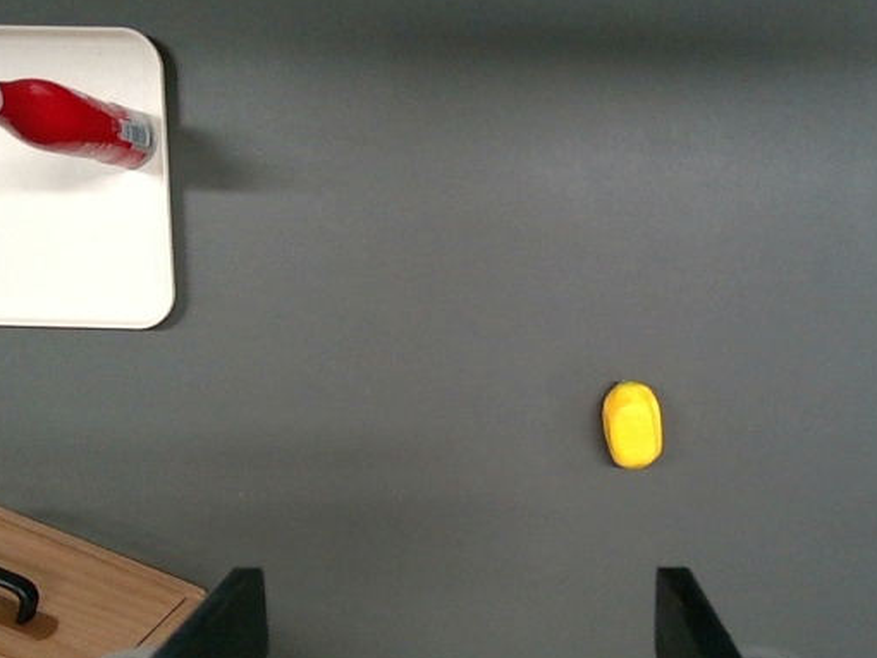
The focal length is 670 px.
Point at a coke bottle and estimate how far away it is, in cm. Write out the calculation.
Location: (49, 115)
Endpoints: (38, 146), (53, 83)
Size in the image = √((53 - 38)² + (146 - 83)²) = 65 px
Actual size ≈ 4.7 cm
Distance from the camera = focal length · actual size / size in the image = 670 · 4.7 / 65 = 48.4 cm
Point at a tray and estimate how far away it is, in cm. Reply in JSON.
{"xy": [40, 249], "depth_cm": 61.2}
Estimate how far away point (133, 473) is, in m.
0.646
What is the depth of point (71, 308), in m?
0.620
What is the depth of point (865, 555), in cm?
64.5
